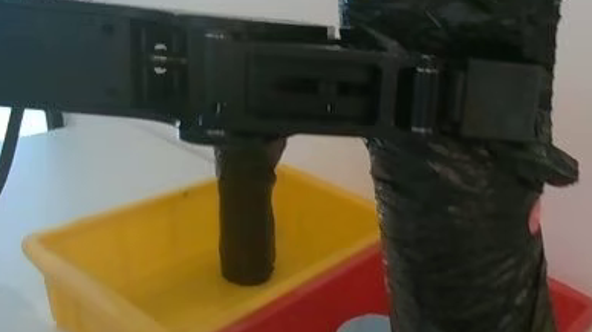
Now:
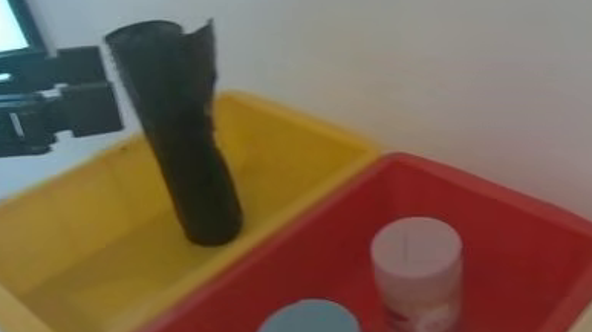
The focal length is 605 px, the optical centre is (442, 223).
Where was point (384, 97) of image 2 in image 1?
hidden
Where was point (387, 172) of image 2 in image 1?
hidden
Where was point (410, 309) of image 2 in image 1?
out of view
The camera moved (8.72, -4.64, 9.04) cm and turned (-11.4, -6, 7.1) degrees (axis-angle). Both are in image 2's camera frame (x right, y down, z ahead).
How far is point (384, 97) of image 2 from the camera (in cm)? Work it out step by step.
Match in image 1: hidden, so can't triangulate
Depth by eye ≈ 44.8 cm
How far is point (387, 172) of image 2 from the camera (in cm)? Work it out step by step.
Match in image 1: hidden, so can't triangulate
Depth by eye ≈ 40.0 cm
